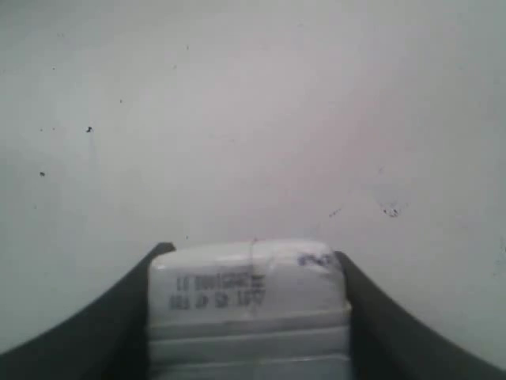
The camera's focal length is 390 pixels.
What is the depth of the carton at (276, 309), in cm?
8.3
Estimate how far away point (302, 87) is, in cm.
20.1
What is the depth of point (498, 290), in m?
0.163
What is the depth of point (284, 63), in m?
0.206
